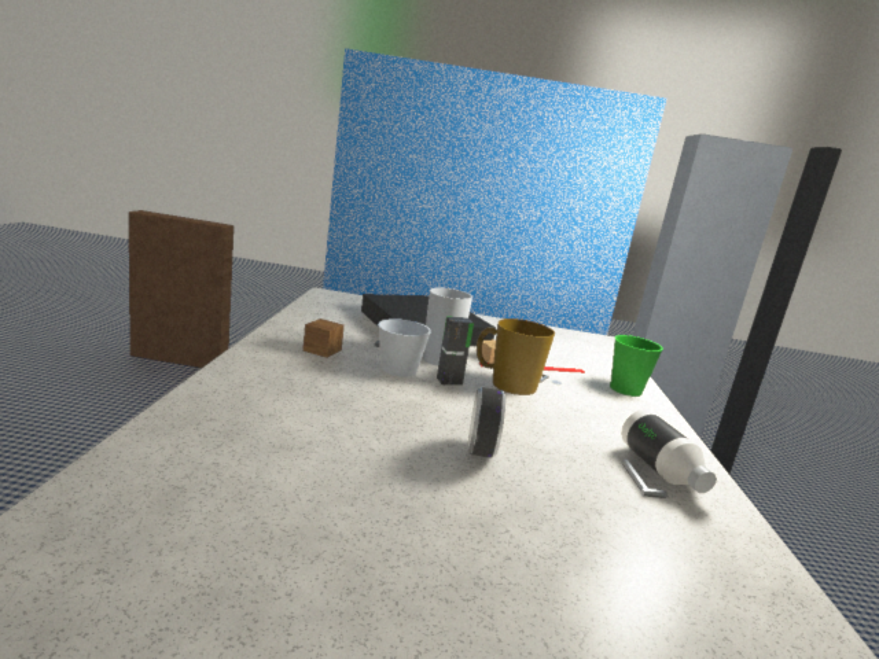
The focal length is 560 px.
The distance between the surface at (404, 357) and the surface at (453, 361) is 8.0 cm.
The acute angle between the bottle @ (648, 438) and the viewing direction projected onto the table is 18°.
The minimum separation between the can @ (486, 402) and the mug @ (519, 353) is 16.8 cm.
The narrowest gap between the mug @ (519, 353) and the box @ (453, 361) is 3.3 cm.
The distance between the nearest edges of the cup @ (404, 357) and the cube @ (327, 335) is 7.7 cm.
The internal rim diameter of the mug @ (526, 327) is 9.2 cm.
